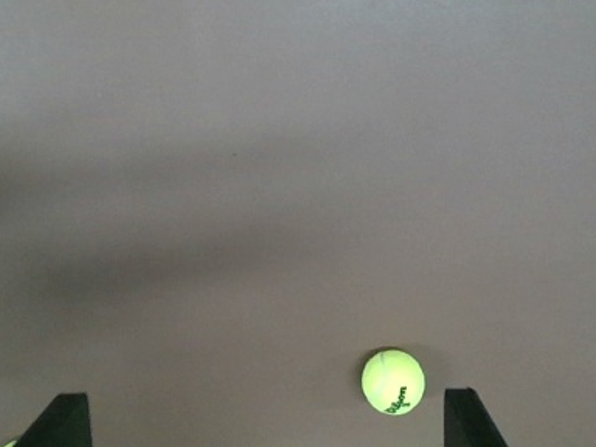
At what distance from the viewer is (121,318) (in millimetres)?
700

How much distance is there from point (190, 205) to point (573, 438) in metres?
0.524

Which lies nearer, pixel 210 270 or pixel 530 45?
pixel 530 45

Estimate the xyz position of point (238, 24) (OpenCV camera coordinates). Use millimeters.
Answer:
(-61, -202, 597)

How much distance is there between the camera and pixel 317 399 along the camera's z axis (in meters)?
0.719

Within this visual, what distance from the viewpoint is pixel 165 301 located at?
691 mm

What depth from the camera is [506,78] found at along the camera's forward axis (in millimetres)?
600

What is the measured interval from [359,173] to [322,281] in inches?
5.11

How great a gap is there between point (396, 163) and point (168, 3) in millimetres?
286

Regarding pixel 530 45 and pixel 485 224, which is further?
pixel 485 224

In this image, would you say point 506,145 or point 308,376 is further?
point 308,376

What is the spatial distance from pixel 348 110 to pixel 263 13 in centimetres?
13.2

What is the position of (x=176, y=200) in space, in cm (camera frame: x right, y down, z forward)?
(-13.2, -2.5, 65.6)

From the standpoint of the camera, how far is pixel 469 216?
2.117ft

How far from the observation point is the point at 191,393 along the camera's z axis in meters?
0.724

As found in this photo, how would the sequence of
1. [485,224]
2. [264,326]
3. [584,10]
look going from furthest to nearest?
[264,326] → [485,224] → [584,10]

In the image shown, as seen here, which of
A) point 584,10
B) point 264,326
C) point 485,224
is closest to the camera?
point 584,10

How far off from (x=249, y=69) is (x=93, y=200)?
224mm

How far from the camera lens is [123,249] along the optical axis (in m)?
0.674

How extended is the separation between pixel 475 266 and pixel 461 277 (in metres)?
0.019

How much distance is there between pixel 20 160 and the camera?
650mm

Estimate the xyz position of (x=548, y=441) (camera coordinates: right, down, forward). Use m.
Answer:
(0.297, 0.258, 0.722)

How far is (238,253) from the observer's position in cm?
67.0
